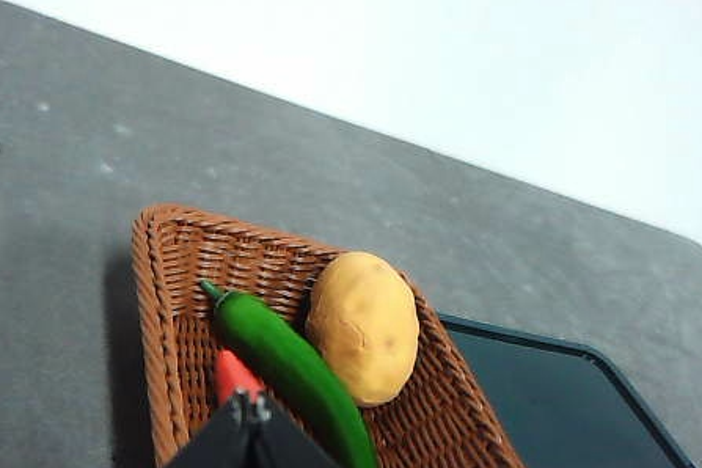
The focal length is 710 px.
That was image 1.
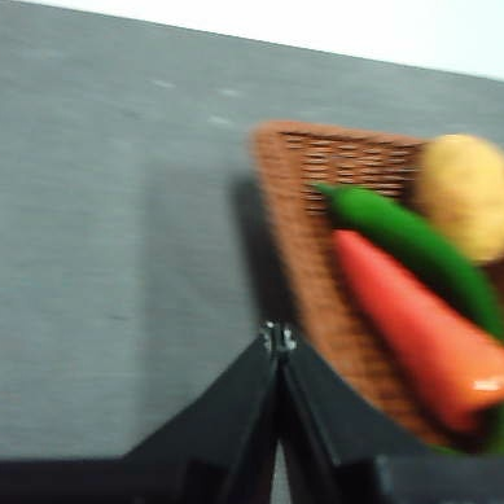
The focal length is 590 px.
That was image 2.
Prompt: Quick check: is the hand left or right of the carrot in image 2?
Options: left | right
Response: left

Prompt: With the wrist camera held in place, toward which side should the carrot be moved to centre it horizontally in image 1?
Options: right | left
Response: right

